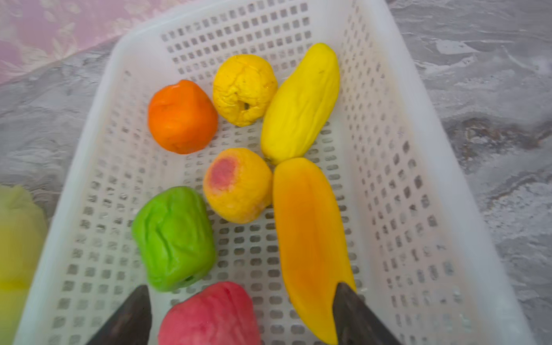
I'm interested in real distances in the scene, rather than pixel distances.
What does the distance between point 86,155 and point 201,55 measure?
16.7cm

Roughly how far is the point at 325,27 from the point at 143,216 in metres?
0.25

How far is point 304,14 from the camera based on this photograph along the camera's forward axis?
0.888 ft

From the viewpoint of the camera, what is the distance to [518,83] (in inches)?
10.61

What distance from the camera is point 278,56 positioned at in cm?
30.4

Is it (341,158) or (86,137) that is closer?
(86,137)

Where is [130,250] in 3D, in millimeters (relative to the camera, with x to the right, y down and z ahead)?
(-131, 66, 230)

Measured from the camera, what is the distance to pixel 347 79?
26.6 cm

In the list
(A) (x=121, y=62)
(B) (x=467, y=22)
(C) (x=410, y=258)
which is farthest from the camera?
(B) (x=467, y=22)

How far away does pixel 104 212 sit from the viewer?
215 mm

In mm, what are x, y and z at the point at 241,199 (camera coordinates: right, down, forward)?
(-29, 20, 219)

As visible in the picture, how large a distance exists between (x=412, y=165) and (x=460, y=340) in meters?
0.08

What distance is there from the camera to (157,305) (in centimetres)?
25.1

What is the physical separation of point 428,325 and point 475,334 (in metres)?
0.04

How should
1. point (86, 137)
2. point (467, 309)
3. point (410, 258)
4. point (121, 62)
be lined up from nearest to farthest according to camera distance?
point (467, 309)
point (410, 258)
point (86, 137)
point (121, 62)

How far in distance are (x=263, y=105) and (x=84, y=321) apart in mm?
224

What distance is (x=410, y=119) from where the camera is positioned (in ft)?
0.55

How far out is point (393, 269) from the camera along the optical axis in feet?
0.69

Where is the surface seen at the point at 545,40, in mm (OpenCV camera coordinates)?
(252, -120, 280)

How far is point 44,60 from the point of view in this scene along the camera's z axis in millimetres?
508

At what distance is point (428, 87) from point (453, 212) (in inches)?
7.45

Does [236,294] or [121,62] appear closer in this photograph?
[236,294]

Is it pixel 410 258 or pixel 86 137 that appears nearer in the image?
pixel 410 258
